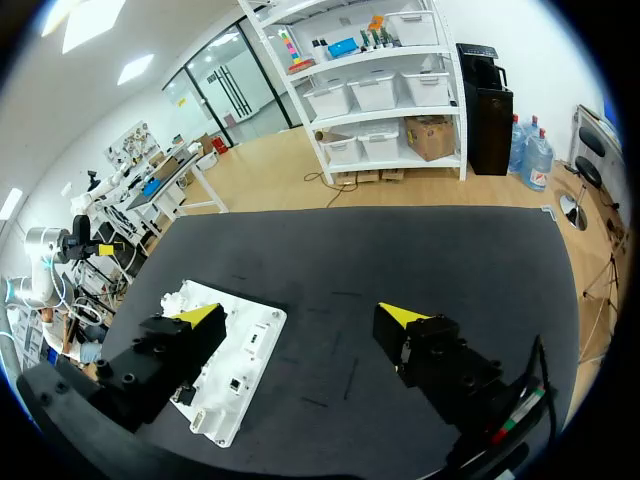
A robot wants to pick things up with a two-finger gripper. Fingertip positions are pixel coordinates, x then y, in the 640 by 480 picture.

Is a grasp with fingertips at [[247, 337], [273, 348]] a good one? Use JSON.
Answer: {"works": true}

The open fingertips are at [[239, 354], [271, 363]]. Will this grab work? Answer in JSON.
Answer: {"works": false, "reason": "slips"}

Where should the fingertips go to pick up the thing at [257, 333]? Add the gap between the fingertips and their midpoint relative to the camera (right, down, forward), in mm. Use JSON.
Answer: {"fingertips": [[242, 333], [278, 356]], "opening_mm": 77, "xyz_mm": [-72, 158, 270]}

